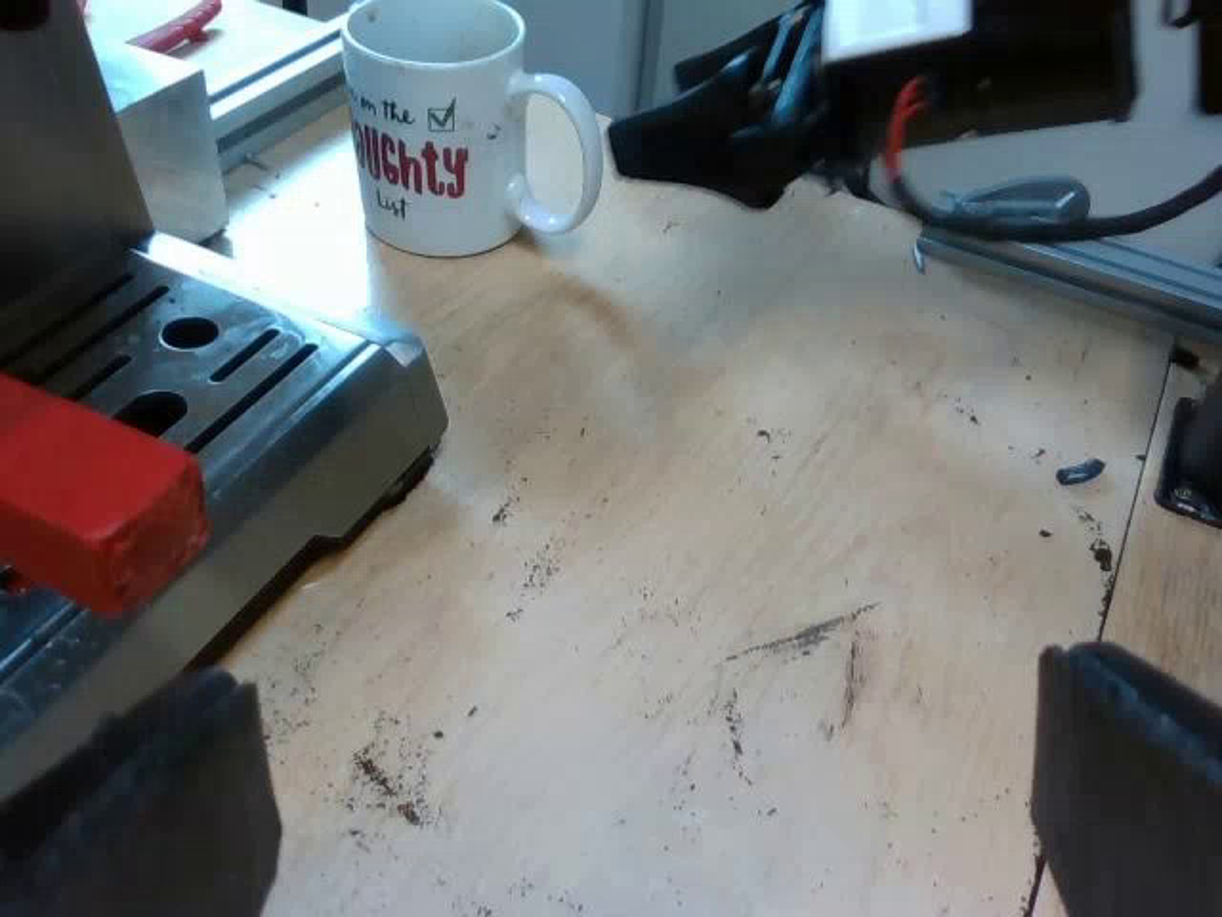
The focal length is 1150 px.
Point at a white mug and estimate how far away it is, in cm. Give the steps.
Position in the image: (436, 125)
Edge pixels: (355, 135), (588, 106)
Apparent size = √((588 - 355)² + (135 - 106)²) = 235 px
Physical size ≈ 10.6 cm
Distance from the camera = focal length × physical size / apparent size = 1150 × 10.6 / 235 = 51.9 cm
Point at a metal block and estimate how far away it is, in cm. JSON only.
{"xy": [167, 134], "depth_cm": 49.1}
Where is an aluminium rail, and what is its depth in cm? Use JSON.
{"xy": [1070, 258], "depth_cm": 58.2}
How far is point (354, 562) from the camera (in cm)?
40.8
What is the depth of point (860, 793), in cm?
36.0
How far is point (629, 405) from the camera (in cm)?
48.7
